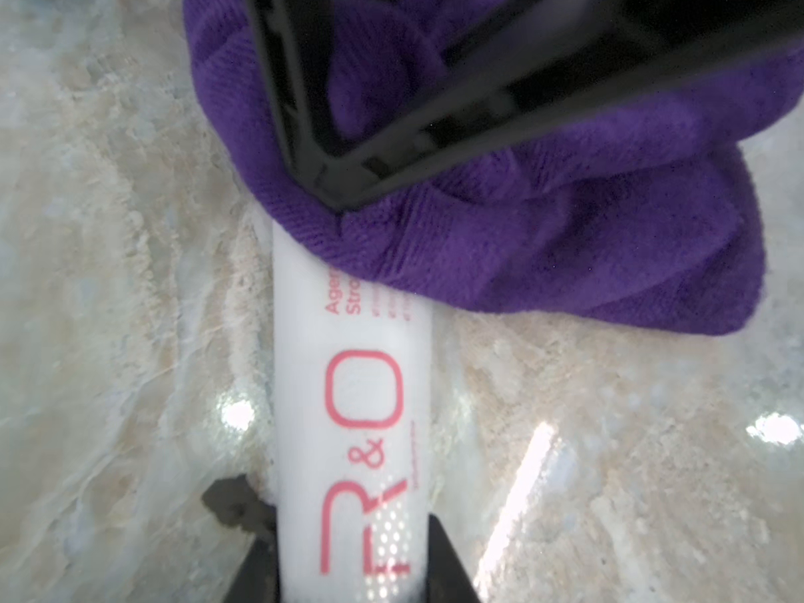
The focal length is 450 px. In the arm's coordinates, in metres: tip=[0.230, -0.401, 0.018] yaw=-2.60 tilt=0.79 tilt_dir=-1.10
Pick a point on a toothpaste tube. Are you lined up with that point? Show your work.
Toothpaste tube: pixel (352, 427)
Going straight down, the gripper lands at: (355, 527)
Error right in the picture ≈ -0.001 m
Error up in the picture ≈ 0.019 m
Picture right, in the arm's axes = (cos(yaw), sin(yaw)) = (cos(-2.60), sin(-2.60)) = (-0.857, -0.516)
Picture up, in the arm's axes = (-sin(yaw), cos(yaw)) = (0.516, -0.857)
Move = error right * picture right + error up * picture up = -0.001 * (-0.857, -0.516) + 0.019 * (0.516, -0.857) = (0.011, -0.016) m
Goal = tip + move = (0.230, -0.401) + (0.011, -0.016) = (0.241, -0.417) m
Length of the move = sqrt(0.011^2 + (-0.016)^2) = 0.019 m
Lined up (within 0.02 m)? 0.019 < 0.02, so yes
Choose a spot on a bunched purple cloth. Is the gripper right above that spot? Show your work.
Bunched purple cloth: pixel (552, 246)
Going straight down, the gripper lands at: (355, 527)
Error right in the picture ≈ 0.046 m
Error up in the picture ≈ 0.057 m
Picture right, in the arm's axes = (cos(yaw), sin(yaw)) = (cos(-2.60), sin(-2.60)) = (-0.857, -0.516)
Picture up, in the arm's axes = (-sin(yaw), cos(yaw)) = (0.516, -0.857)
Move = error right * picture right + error up * picture up = 0.046 * (-0.857, -0.516) + 0.057 * (0.516, -0.857) = (-0.010, -0.073) m
Goal = tip + move = (0.230, -0.401) + (-0.010, -0.073) = (0.220, -0.474) m
Length of the move = sqrt((-0.010)^2 + (-0.073)^2) = 0.074 m
Lined up (within 0.02 m)? 0.074 >= 0.02, so no
